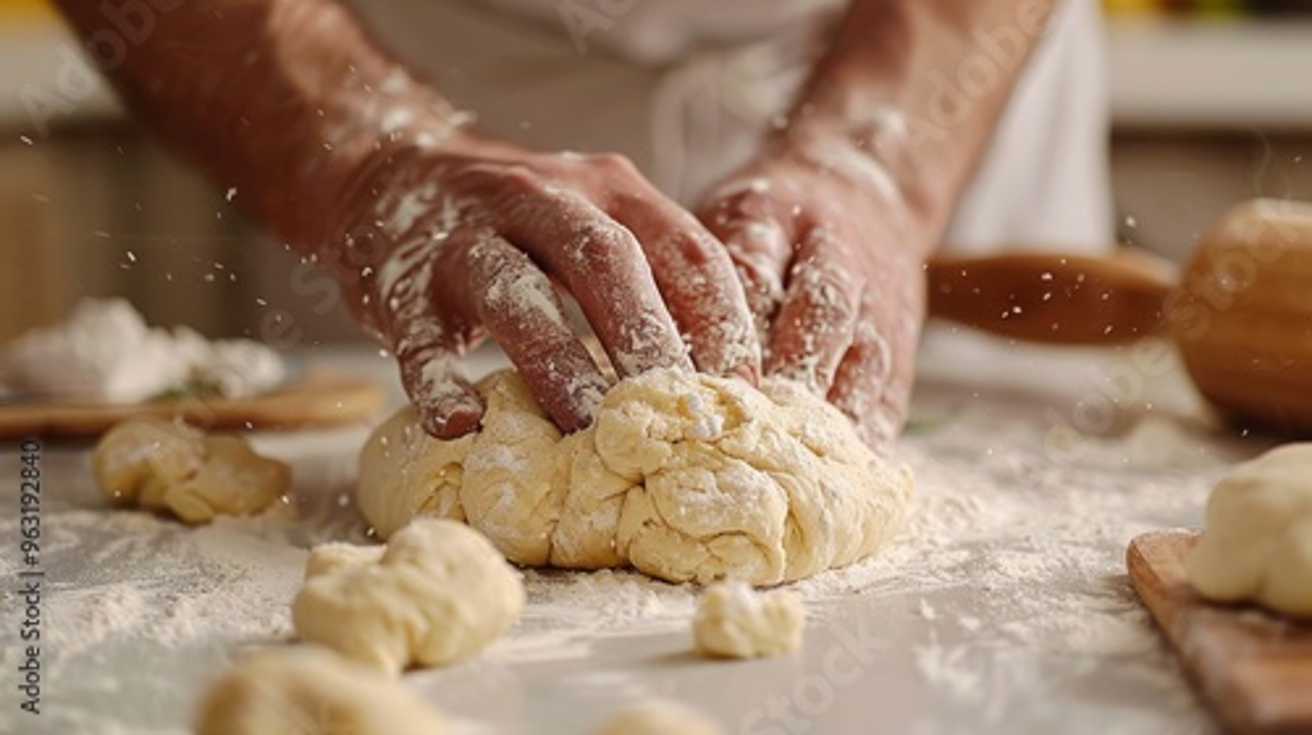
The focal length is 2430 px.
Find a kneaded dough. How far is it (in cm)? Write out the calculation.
Location: (652, 481)
Edges: (363, 471), (909, 492)
Span in pixels = sqrt((909 - 363)**2 + (492 - 471)**2) = 546 px
True span ~ 23.0 cm
Distance from the camera = focal length * true span / span in pixels = 2430 * 23.0 / 546 = 102.4 cm
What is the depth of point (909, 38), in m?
1.366
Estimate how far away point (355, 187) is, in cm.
117.9
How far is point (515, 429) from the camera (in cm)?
104.7
